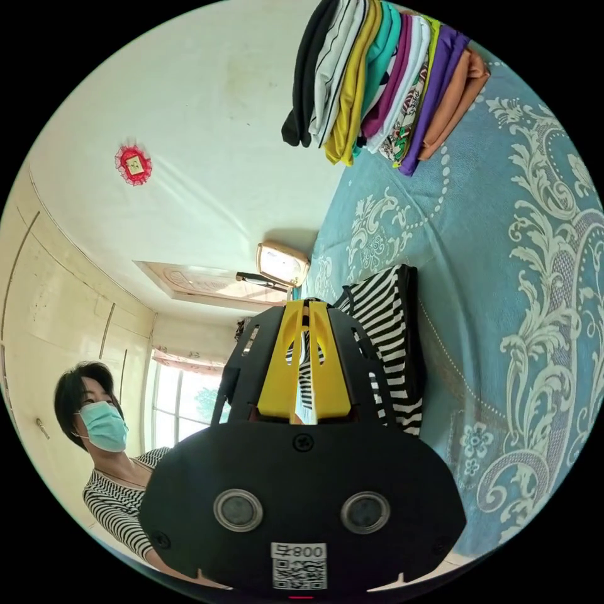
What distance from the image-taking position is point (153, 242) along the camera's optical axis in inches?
48.93

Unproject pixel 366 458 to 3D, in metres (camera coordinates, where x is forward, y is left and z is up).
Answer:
(0.040, -0.019, -0.046)

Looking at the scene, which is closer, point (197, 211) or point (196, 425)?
point (197, 211)

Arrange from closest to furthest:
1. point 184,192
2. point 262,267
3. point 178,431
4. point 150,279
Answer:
point 184,192 < point 262,267 < point 150,279 < point 178,431

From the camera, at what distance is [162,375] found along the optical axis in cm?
322.6

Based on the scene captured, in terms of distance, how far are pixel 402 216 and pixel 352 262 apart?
0.877 feet

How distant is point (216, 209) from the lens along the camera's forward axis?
0.986 m

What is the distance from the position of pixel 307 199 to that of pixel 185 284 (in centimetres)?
225.4

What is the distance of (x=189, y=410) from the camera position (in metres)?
3.122

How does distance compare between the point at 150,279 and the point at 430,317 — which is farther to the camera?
the point at 150,279

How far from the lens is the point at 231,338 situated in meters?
3.597

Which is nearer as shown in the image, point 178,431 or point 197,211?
point 197,211

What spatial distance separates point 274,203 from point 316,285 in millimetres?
569

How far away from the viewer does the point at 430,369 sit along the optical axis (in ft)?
0.692

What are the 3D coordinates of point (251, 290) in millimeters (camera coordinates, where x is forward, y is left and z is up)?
(2329, 726, 221)

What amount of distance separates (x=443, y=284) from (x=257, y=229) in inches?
48.17

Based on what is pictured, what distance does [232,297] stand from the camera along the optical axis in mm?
2619

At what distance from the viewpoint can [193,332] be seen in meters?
3.445

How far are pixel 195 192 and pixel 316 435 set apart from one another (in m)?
1.291

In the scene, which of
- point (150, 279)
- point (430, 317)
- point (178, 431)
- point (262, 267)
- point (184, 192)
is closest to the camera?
point (430, 317)

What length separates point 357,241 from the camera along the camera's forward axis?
537 millimetres

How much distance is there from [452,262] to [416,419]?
23.7cm

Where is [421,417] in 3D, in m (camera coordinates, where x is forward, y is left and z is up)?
(0.197, -0.175, -0.165)
